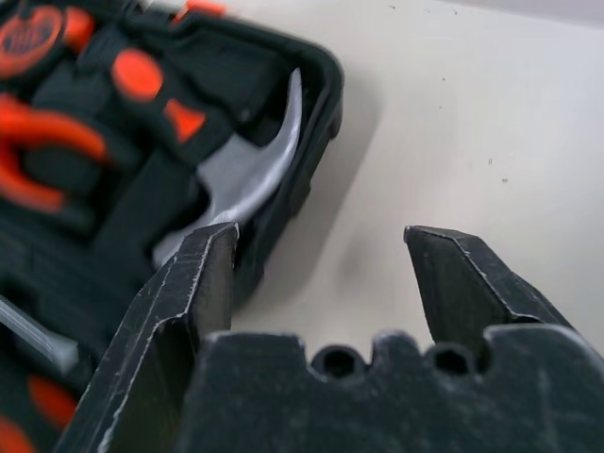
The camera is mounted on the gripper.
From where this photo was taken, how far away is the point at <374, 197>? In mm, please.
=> 163 mm
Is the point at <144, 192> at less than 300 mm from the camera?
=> yes
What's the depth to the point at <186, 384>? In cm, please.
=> 6.4 cm
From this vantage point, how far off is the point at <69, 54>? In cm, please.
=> 20.8 cm
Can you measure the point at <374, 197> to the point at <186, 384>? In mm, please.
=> 119 mm
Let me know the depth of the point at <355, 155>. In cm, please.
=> 17.2 cm
